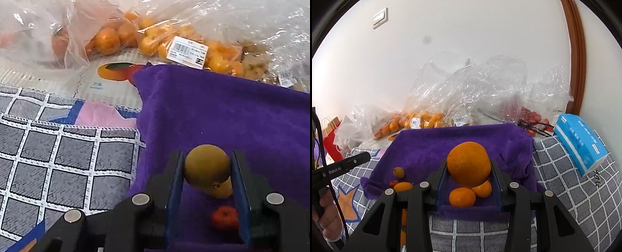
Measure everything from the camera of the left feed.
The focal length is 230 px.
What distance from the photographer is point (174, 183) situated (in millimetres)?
94

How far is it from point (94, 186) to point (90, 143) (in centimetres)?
4.8

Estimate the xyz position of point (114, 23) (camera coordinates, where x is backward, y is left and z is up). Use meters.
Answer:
(-0.321, 0.069, 0.155)

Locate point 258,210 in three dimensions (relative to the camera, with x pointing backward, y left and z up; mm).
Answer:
(-70, -35, -31)

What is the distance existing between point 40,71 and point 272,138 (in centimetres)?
32.1

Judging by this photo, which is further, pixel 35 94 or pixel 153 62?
pixel 153 62

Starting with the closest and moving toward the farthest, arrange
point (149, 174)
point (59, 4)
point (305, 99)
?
point (149, 174) < point (59, 4) < point (305, 99)

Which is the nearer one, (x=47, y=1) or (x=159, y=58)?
(x=47, y=1)

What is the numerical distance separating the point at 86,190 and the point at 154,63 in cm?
21.1

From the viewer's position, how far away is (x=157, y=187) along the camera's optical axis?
0.092 m

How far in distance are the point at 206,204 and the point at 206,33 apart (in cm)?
23.7

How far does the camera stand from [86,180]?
7.95 inches

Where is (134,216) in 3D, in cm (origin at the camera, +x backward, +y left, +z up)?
(-7.4, 0.8, -3.1)

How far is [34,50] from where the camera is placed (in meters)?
0.261

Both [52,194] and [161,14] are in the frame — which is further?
[161,14]

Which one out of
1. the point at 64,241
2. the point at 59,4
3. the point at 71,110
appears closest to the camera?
the point at 64,241

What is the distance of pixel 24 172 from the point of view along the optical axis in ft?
0.639

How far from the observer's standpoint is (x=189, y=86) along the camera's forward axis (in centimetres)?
26.2

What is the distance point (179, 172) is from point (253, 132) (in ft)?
0.607

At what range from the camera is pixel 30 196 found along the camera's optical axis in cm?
18.2

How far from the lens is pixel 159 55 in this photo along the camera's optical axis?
1.064ft

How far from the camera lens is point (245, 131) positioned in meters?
0.255

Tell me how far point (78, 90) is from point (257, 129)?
22.8 centimetres
